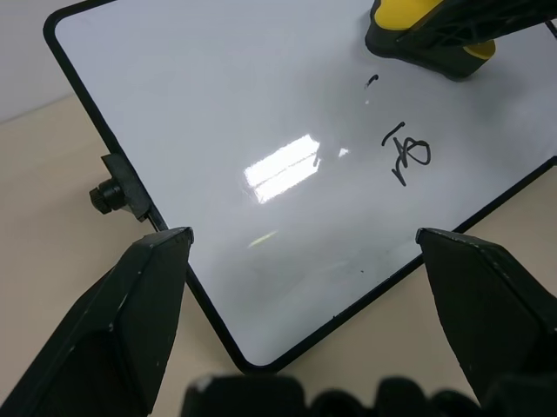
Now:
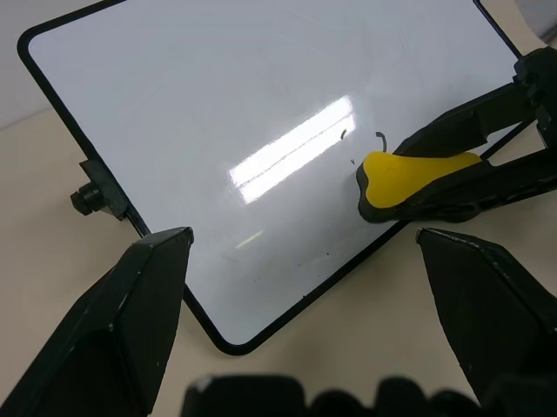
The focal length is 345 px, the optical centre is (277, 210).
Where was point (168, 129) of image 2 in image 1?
[197, 126]
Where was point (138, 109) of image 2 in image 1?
[167, 101]
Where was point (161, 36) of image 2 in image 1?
[195, 24]
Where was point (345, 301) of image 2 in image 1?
[379, 325]
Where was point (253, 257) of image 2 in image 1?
[281, 270]
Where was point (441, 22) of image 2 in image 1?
hidden
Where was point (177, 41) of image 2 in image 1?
[211, 31]
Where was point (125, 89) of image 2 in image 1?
[154, 80]
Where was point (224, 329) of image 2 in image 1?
[246, 348]
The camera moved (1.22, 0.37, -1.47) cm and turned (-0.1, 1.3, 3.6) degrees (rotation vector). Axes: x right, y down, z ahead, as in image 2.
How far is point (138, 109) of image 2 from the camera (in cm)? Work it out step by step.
In image 1: (167, 101)
Lens distortion: small
Corrected for the turn = (167, 101) rotated by (0.1, -1.3, -3.6) degrees = (152, 107)
Parallax in x = 152 - 138 = 14 px
Pixels from centre = 152 - 277 = -125 px
Depth = (focal length · move right - pixels from centre · move ahead) / parallax = (345 · 1.22 - (-125) · (-1.47)) / 14 = (420.9 - 183.75) / 14 = 237.15 / 14 = 16.9 cm
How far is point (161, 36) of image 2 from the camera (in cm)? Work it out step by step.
In image 1: (195, 24)
Lens distortion: small
Corrected for the turn = (195, 24) rotated by (0.1, -1.3, -3.6) degrees = (175, 28)
Parallax in x = 175 - 161 = 14 px
Pixels from centre = 175 - 277 = -102 px
Depth = (focal length · move right - pixels from centre · move ahead) / parallax = (345 · 1.22 - (-102) · (-1.47)) / 14 = (420.9 - 149.94) / 14 = 270.96 / 14 = 19.4 cm
